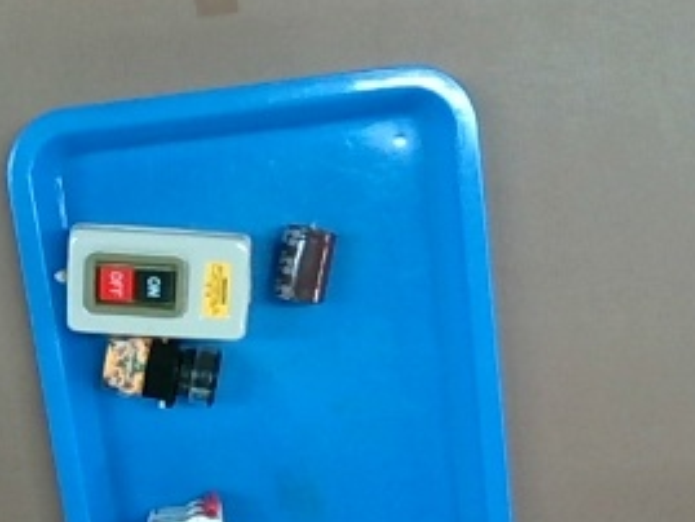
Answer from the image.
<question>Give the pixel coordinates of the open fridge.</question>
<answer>I can't find the open fridge in this picture.</answer>
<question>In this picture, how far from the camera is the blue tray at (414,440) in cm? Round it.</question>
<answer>62 cm</answer>
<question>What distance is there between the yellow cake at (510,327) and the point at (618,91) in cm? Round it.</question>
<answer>I can't see the yellow cake here.</answer>
